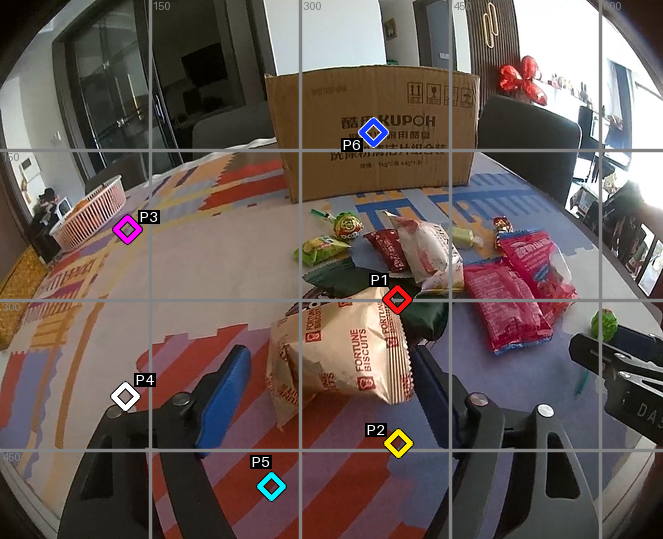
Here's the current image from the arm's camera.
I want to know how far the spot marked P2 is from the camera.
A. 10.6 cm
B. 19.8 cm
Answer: A
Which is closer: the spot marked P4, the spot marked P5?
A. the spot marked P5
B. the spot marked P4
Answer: A
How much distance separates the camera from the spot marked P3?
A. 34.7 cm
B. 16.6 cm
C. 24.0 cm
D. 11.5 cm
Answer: A
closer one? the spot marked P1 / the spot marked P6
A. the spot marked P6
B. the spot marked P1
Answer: B
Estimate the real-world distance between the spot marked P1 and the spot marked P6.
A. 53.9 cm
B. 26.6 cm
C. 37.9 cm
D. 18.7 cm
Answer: D
